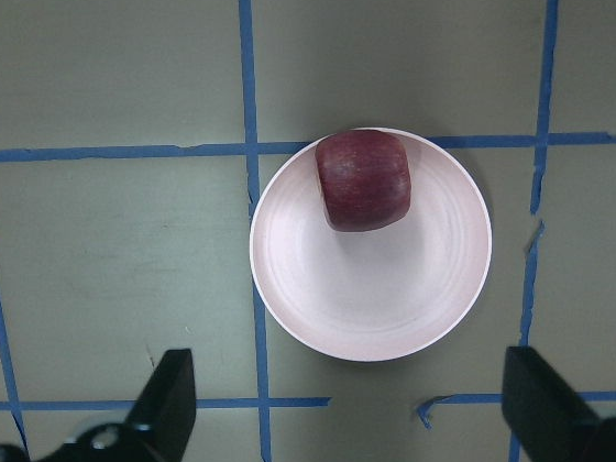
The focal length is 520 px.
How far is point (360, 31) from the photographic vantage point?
40.9 cm

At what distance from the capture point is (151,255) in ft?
1.491

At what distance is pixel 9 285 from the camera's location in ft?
1.520

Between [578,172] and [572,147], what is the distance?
0.069 feet

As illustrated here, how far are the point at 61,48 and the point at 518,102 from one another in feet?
1.223

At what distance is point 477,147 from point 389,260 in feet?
0.391

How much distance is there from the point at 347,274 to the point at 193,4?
0.253m

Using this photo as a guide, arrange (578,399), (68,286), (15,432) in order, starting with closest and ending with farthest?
(578,399) → (68,286) → (15,432)

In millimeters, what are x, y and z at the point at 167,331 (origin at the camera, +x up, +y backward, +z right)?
(-92, -471, -128)

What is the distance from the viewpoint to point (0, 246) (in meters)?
0.455

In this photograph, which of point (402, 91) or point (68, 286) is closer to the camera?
point (402, 91)

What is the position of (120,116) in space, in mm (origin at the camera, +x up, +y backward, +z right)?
(95, -427, -155)

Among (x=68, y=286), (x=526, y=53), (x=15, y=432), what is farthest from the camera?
(x=15, y=432)

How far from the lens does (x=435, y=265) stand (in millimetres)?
446

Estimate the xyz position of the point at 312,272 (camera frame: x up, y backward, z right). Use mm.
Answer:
(-36, -449, 4)

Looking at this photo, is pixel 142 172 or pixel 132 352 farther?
pixel 132 352

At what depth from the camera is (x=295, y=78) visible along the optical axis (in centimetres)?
41.8

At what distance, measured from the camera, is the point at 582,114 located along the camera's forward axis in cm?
42.0

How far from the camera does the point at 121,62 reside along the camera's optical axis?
41.7 cm

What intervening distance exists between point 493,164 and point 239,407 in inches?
12.55

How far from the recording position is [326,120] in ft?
1.396

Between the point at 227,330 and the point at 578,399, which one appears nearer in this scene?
the point at 578,399

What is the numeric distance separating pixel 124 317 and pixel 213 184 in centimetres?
15.0
